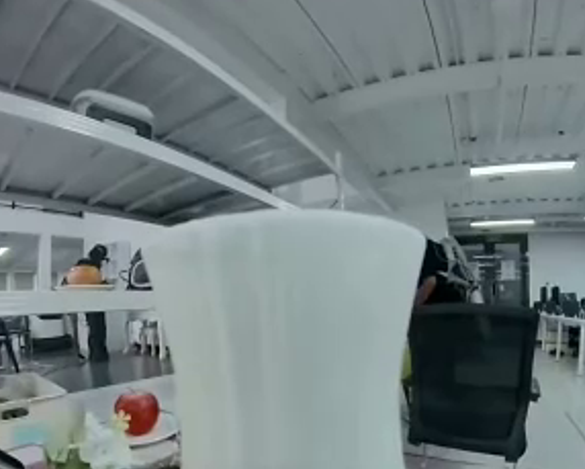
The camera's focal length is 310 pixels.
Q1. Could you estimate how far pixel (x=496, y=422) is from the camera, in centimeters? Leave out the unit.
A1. 86.9

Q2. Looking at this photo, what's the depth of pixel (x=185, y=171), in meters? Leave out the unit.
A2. 0.986

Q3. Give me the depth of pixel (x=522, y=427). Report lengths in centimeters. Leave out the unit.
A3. 82.2

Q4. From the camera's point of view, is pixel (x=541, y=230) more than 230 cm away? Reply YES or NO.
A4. YES

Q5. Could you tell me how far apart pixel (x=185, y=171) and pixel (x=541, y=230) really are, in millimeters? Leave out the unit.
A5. 5868

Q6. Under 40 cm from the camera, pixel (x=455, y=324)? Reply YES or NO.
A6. NO

